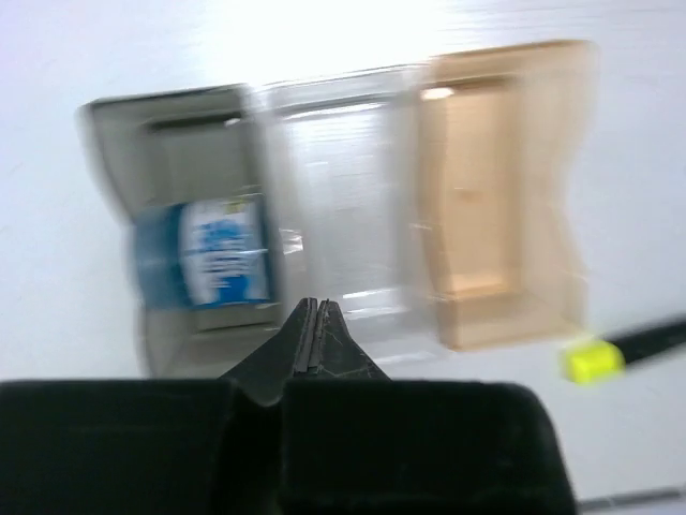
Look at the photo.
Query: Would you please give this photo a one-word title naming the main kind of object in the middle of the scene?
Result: Trays
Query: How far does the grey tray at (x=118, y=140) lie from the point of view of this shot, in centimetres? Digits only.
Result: 22.5
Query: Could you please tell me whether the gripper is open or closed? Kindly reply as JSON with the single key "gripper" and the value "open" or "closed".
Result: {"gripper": "closed"}
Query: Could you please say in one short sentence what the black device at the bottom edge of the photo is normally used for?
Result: It is normally used for grasping and holding objects.
